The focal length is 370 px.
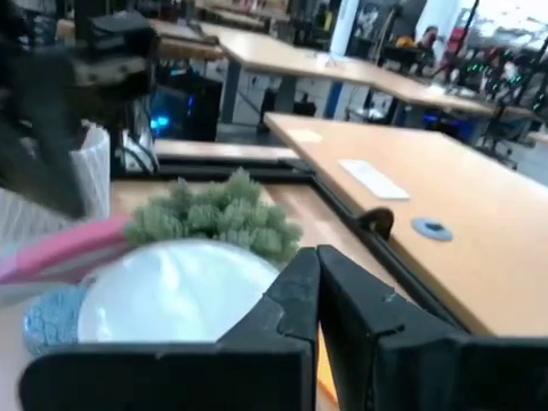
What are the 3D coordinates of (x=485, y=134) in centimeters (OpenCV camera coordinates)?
(169.8, -57.2, 293.6)

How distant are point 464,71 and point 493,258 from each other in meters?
3.099

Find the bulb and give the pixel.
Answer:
(182, 290)

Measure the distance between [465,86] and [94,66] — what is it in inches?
136.88

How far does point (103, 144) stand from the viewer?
390mm

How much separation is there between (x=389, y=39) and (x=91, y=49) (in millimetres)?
3852

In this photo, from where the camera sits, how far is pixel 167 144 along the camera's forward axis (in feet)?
2.438

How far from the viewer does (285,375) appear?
3.4 centimetres

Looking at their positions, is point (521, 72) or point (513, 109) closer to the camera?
point (513, 109)

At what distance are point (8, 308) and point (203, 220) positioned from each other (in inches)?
7.86

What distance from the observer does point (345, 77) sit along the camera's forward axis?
218.3cm

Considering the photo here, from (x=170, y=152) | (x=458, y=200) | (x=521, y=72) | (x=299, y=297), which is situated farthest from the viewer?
(x=521, y=72)

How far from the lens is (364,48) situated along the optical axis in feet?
11.777

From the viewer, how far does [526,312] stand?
1.621ft

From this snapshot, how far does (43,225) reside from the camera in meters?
0.380

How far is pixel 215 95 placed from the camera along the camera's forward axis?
2.439 metres

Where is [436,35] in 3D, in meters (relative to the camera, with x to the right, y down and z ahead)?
(1.577, -1.644, 3.542)

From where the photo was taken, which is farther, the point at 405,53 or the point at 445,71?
the point at 405,53
